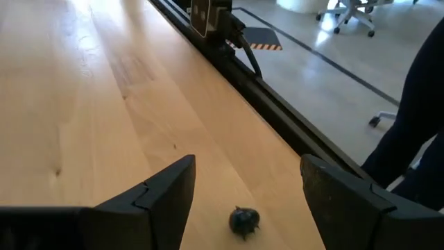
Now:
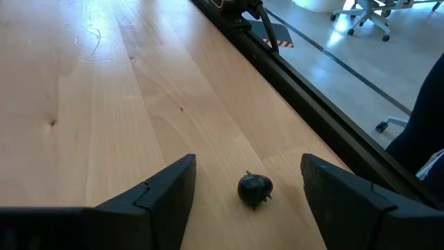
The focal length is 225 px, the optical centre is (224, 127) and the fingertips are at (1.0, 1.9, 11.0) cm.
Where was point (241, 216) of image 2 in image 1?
[233, 246]
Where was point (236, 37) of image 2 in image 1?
[222, 64]
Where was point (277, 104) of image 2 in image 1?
[263, 131]
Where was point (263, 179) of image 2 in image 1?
[251, 213]
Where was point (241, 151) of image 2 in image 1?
[231, 184]
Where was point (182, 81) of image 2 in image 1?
[173, 117]
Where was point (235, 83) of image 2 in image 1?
[223, 114]
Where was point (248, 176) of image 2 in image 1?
[237, 210]
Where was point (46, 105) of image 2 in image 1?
[50, 155]
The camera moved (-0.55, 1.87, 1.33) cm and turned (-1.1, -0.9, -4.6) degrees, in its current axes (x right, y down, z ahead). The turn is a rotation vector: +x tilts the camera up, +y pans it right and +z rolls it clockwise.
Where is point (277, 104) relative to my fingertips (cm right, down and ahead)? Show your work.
In image 1: (263, 131)
Lens distortion: small
With the camera's turn undone = (263, 131) rotated by (1.1, 0.9, 4.6) degrees = (266, 130)
Shift in y = 130 − 104 = 26 px
Pixels from centre = 130 − 127 = 3 px
Depth = (focal length × move down − pixels from centre × move ahead) / shift = (225 × 1.87 − 3 × 1.33) / 26 = (420.75 − 3.99) / 26 = 416.76 / 26 = 16.0 cm
Right of the camera = (x − centre x) × depth / focal length = (277 − 224) × 16.0 / 225 = 3.8 cm
Down from the camera = (y − centre y) × depth / focal length = (104 − 127) × 16.0 / 225 = -1.6 cm
Offset = (right, down, depth) − fingertips = (3.8, -1.6, 16.0) − (1.0, 1.9, 11.0) = (2.8, -3.5, 5.0) cm
Would the fingertips close on that exact spot? no
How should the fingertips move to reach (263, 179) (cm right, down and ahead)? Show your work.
In image 1: (251, 213)
Lens distortion: small
With the camera's turn undone = (251, 213) rotated by (1.1, 0.9, 4.6) degrees = (248, 210)
Shift in y = 210 − 179 = 31 px
Pixels from centre = 210 − 127 = 83 px
Depth = (focal length × move down − pixels from centre × move ahead) / shift = (225 × 1.87 − 83 × 1.33) / 31 = (420.75 − 110.39) / 31 = 310.36 / 31 = 10.0 cm
Right of the camera = (x − centre x) × depth / focal length = (263 − 224) × 10.0 / 225 = 1.7 cm
Down from the camera = (y − centre y) × depth / focal length = (179 − 127) × 10.0 / 225 = 2.3 cm
Offset = (right, down, depth) − fingertips = (1.7, 2.3, 10.0) − (1.0, 1.9, 11.0) = (0.7, 0.4, -1.0) cm
Would the fingertips close on that exact spot? yes
